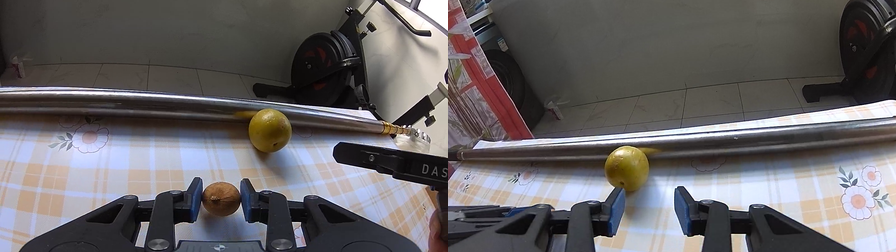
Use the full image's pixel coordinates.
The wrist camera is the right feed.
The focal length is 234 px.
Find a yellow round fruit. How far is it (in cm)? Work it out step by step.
Location: (627, 168)
Endpoints: (605, 160), (647, 175)
Size in the image = sqrt((647 - 605)^2 + (175 - 160)^2) = 45 px
Physical size: about 4.6 cm
Depth = focal length * physical size / size in the image = 234 * 4.6 / 45 = 23.9 cm
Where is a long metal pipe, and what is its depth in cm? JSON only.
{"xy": [712, 138], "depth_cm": 23.7}
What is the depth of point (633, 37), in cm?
117.6
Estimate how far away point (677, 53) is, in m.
1.187
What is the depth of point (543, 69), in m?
1.433
